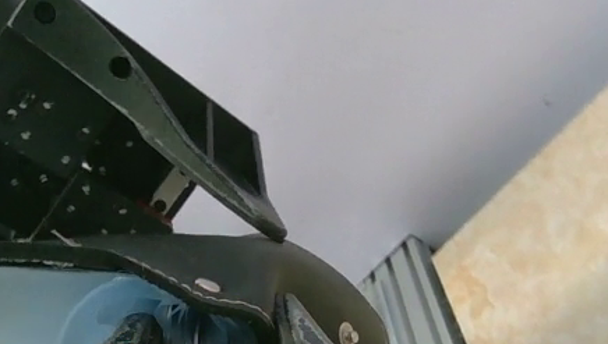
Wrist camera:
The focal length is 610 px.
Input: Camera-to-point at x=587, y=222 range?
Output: 545mm.
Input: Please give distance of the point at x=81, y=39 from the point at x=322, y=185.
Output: 527mm.
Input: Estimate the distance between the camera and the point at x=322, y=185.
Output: 719mm.
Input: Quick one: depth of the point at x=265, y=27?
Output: 625mm.
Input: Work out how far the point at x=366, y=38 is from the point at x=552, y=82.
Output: 205mm.
